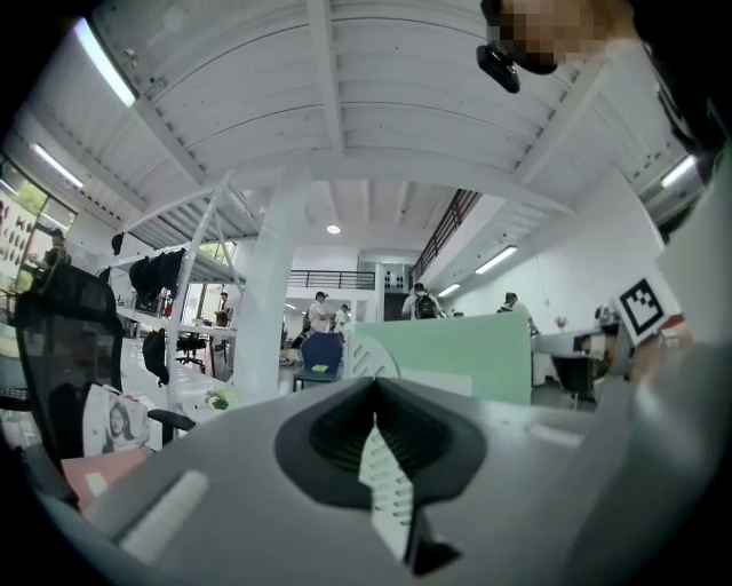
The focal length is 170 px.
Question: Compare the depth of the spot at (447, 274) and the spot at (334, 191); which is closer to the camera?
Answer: spot at (447, 274)

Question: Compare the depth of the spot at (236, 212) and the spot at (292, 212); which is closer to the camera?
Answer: spot at (236, 212)

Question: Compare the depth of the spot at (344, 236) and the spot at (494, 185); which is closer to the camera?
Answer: spot at (494, 185)

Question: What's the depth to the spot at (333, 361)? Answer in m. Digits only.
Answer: 1.67

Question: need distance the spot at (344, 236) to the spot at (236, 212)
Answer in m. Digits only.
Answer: 6.87

